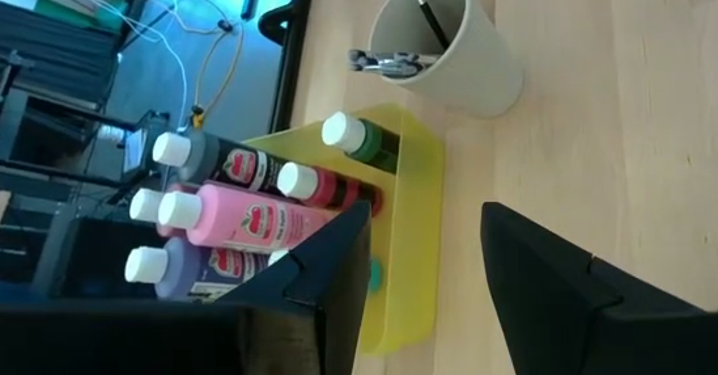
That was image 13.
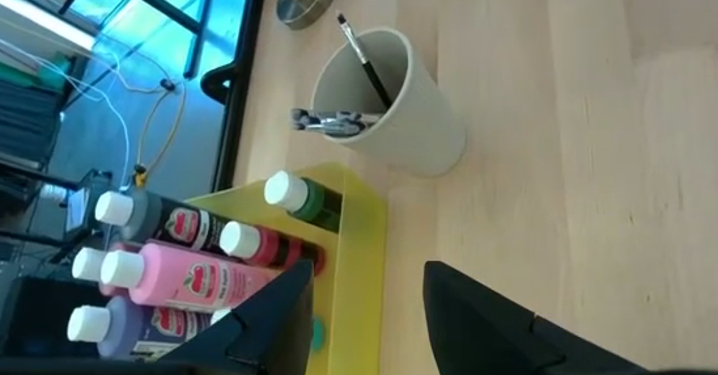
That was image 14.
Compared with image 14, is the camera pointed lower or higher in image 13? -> lower
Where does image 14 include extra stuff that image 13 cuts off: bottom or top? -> top
